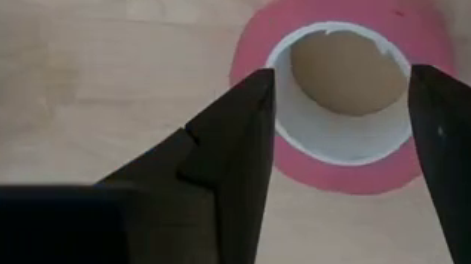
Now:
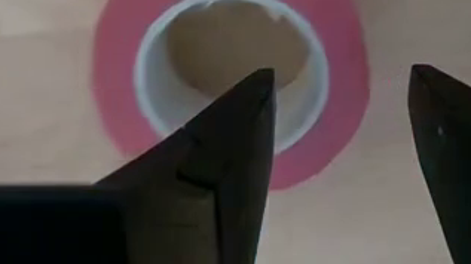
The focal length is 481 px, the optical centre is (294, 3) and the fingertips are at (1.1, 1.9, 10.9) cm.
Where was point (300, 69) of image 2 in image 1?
[395, 100]
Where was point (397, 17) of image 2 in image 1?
out of view
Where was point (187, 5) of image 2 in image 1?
[313, 29]
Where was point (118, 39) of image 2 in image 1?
[254, 47]
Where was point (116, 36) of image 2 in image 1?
[253, 44]
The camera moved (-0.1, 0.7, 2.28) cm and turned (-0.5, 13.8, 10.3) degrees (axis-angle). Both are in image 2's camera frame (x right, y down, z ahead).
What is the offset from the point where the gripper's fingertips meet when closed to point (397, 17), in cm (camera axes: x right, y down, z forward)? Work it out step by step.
Same point in image 1: out of view, so can't triangulate
Estimated depth ≈ 13.2 cm
Right of the camera = (x - centre x) * depth / focal length = (397 - 294) * 13.2 / 481 = 2.8 cm
Down from the camera = (y - centre y) * depth / focal length = (17 - 3) * 13.2 / 481 = 0.4 cm
From the fingertips = (right, down, depth) - fingertips = (2.8, 0.4, 13.2) - (1.1, 1.9, 10.9) = (1.7, -1.5, 2.3) cm
Would the fingertips close on that exact spot? no
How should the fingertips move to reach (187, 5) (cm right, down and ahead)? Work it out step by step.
Same point in image 1: (313, 29)
Lens distortion: small
Without the rotation = (313, 29) rotated by (0.5, -13.8, -10.3) degrees = (201, 32)
Parallax in y = 32 - 5 = 27 px
Pixels from centre = 32 - 3 = 29 px
Depth = (focal length * move down - pixels from centre * move ahead) / parallax = (481 * 0.7 - 29 * 2.28) / 27 = (336.7 - 66.12) / 27 = 270.58 / 27 = 10.0 cm
Right of the camera = (x - centre x) * depth / focal length = (187 - 294) * 10.0 / 481 = -2.2 cm
Down from the camera = (y - centre y) * depth / focal length = (5 - 3) * 10.0 / 481 = 0.0 cm
From the fingertips = (right, down, depth) - fingertips = (-2.2, 0.0, 10.0) - (1.1, 1.9, 10.9) = (-3.3, -1.9, -0.9) cm
Would the fingertips close on that exact spot? no
